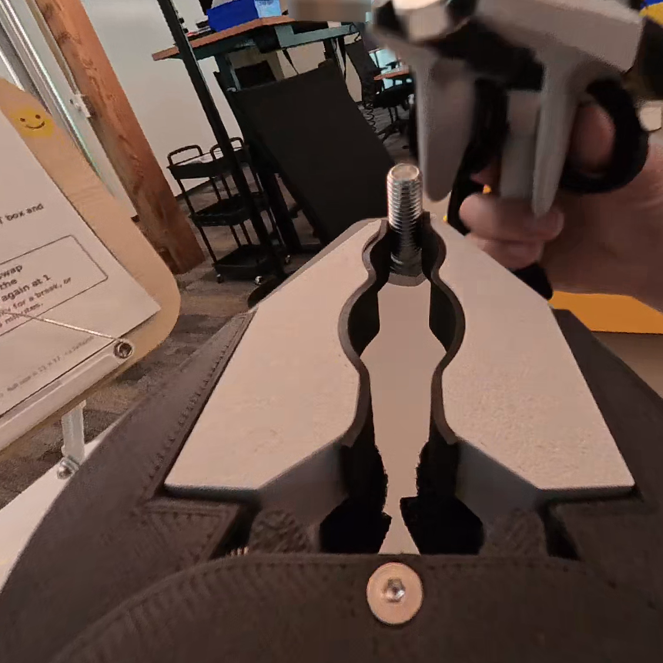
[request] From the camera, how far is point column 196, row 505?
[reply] 0.071m
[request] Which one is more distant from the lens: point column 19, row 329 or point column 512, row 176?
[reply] point column 19, row 329
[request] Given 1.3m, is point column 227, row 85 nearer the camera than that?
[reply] no
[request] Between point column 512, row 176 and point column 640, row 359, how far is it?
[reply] 0.282m
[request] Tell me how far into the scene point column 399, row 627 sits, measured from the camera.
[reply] 0.053m
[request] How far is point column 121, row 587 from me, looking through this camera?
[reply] 0.064m
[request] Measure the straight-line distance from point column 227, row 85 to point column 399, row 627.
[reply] 2.795m
